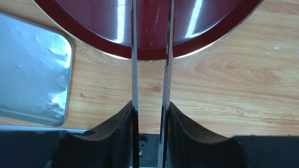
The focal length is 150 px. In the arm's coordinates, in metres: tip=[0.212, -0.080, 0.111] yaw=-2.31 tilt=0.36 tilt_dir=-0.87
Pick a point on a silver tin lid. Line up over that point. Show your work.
Silver tin lid: pixel (31, 69)
Going straight down, the gripper lands at: (148, 64)
Gap right in the image ≈ -0.184 m
Gap up in the image ≈ -0.008 m
Image right, in the arm's axes = (cos(yaw), sin(yaw)) = (cos(-2.31), sin(-2.31)) = (-0.674, -0.739)
Image up, in the arm's axes = (-sin(yaw), cos(yaw)) = (0.739, -0.674)
Move = gap right · image right + gap up · image up = -0.184 · (-0.674, -0.739) + (-0.008) · (0.739, -0.674) = (0.118, 0.141) m
Target = tip + move = (0.212, -0.080) + (0.118, 0.141) = (0.330, 0.061) m
Length of the move = √(0.118² + 0.141²) = 0.184 m
Already lined up (within 0.02 m)? 0.184 ≥ 0.02, so no
